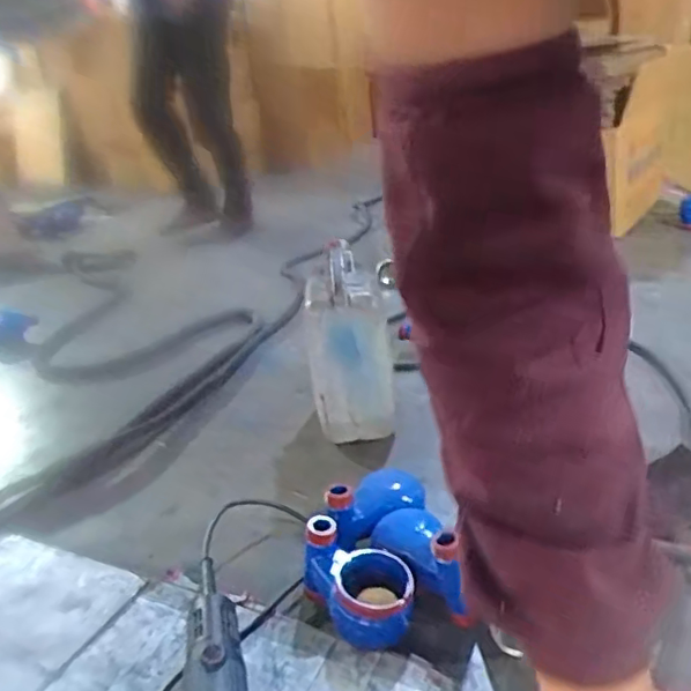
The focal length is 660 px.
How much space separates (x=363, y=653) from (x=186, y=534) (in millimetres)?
318

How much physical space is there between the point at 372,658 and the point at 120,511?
16.88 inches

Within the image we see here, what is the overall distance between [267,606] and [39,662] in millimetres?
240

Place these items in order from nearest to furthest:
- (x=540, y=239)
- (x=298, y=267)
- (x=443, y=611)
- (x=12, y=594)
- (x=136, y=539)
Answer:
(x=540, y=239), (x=443, y=611), (x=12, y=594), (x=136, y=539), (x=298, y=267)

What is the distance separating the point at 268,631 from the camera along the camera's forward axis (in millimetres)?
670

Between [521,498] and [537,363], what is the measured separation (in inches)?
2.31

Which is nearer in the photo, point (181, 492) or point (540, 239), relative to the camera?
point (540, 239)

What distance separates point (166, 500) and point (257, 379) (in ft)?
0.99

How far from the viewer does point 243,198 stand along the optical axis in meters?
2.42

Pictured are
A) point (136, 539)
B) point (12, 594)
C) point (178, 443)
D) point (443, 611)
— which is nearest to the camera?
point (443, 611)

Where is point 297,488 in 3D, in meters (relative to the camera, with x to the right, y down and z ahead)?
(-0.067, 0.198, 0.909)

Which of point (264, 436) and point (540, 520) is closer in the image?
point (540, 520)

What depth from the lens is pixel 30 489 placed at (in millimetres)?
977

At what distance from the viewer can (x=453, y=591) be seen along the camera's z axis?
68.1 centimetres

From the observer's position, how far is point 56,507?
926 millimetres

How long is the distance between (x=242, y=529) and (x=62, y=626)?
0.22 metres

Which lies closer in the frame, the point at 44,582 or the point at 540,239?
the point at 540,239

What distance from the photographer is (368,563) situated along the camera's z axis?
0.67 m

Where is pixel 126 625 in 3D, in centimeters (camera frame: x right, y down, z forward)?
(-23.9, 30.6, 71.5)

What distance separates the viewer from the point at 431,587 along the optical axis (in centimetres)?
68.9

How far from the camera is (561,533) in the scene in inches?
10.61

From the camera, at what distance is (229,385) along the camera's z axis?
45.24 inches

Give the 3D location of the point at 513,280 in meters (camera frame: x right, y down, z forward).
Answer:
(0.065, -0.025, 0.253)
